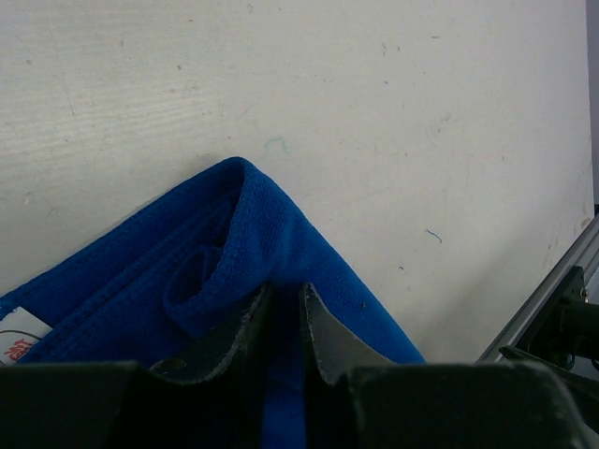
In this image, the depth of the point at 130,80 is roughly 5.3 in.
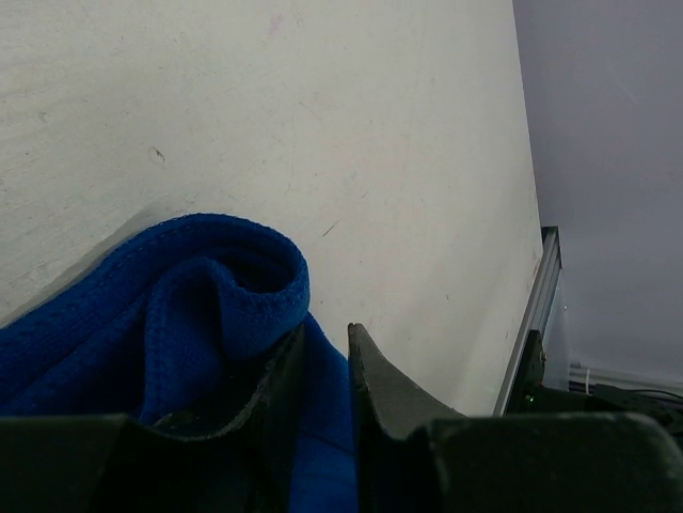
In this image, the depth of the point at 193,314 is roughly 4.5 in.
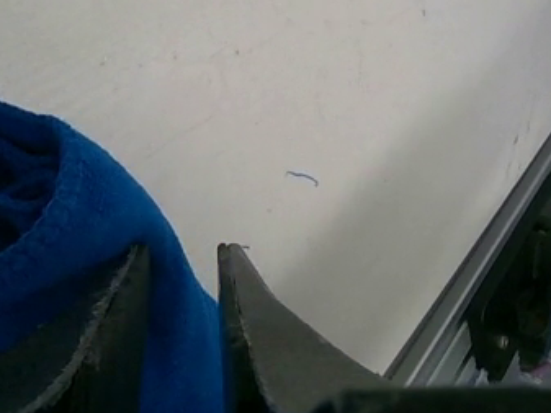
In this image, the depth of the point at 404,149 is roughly 13.7 in.
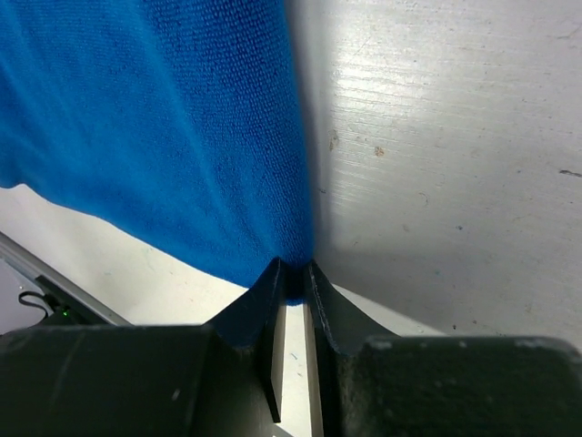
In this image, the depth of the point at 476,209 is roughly 3.8 in.
